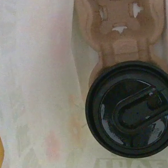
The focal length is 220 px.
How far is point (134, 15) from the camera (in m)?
0.308
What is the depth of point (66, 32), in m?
0.243
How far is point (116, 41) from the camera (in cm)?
27.9
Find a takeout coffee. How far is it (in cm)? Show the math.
Position in the image: (134, 114)
Opposite edges: (105, 147), (164, 72)
Apparent size = √((164 - 105)² + (147 - 72)²) = 95 px
True size ≈ 8.6 cm
Depth = focal length × true size / apparent size = 220 × 8.6 / 95 = 19.9 cm
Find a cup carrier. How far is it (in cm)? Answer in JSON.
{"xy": [118, 6], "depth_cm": 30.6}
